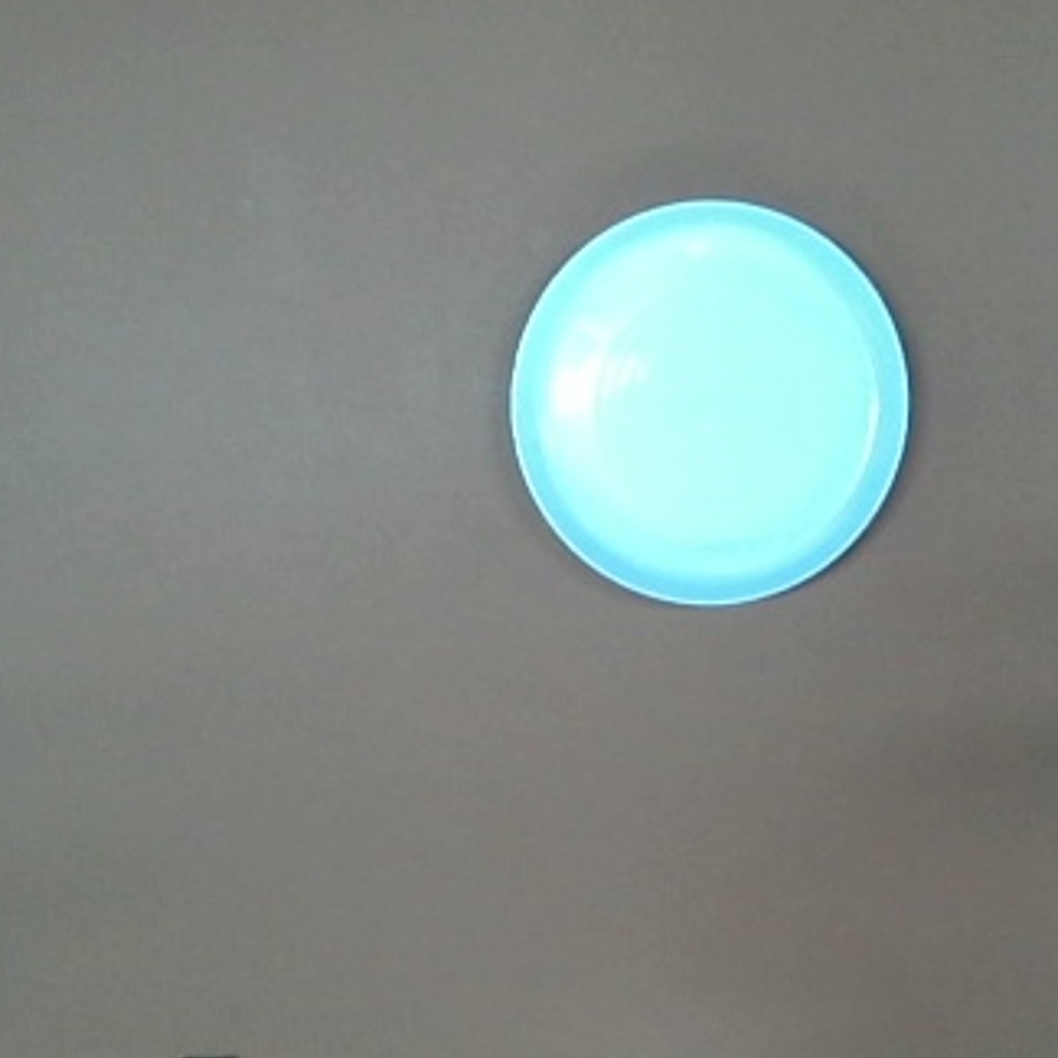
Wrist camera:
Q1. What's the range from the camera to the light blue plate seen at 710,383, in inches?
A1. 23.5 inches.

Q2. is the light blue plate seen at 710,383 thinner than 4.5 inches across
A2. nope

